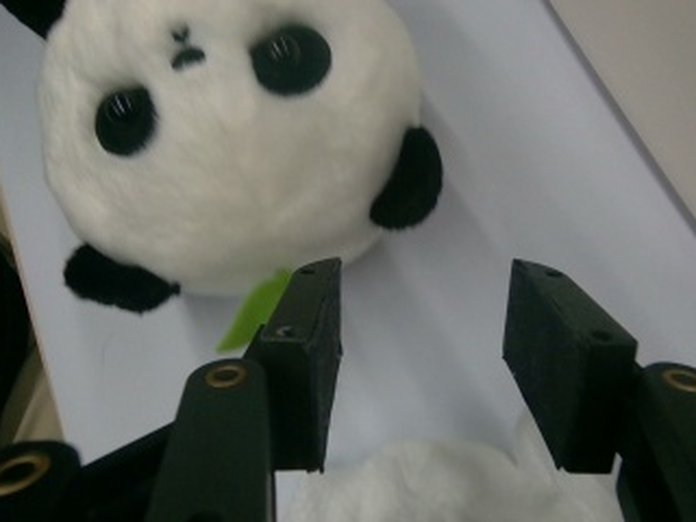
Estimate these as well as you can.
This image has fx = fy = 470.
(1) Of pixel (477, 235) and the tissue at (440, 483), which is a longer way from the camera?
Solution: pixel (477, 235)
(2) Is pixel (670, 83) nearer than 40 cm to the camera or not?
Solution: yes
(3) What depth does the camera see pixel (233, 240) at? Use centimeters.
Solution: 14.9 cm
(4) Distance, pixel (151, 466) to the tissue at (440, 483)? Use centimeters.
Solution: 13.1 cm
